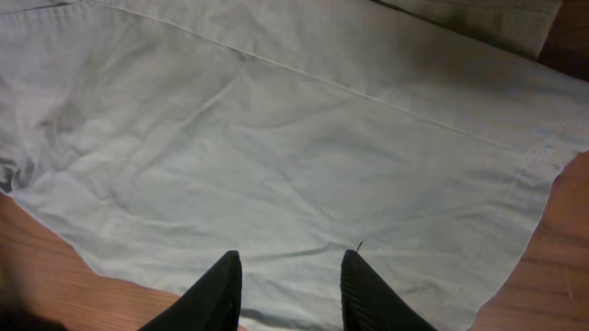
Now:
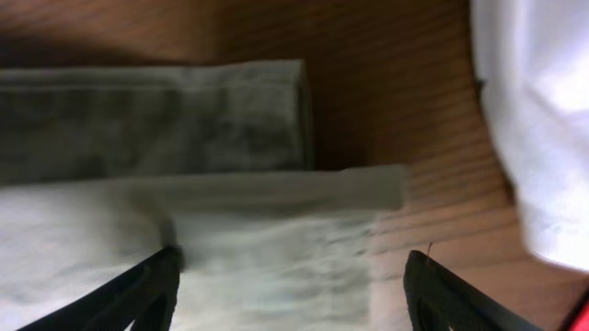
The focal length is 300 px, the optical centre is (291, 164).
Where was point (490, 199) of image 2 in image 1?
out of view
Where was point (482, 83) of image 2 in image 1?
out of view
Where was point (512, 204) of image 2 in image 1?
out of view
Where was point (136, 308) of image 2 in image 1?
on the gripper
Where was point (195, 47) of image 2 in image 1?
out of view
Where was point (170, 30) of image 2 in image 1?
out of view
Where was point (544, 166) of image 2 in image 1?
out of view
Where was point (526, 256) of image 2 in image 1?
out of view
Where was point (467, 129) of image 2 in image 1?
out of view
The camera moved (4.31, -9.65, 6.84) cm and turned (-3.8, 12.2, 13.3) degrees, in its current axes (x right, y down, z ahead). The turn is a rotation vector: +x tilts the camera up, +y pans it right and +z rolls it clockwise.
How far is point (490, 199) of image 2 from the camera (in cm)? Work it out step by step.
Same point in image 1: out of view, so can't triangulate
Depth ≈ 11.4 cm
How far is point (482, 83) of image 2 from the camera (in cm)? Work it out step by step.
Same point in image 1: out of view, so can't triangulate
Depth ≈ 9.6 cm
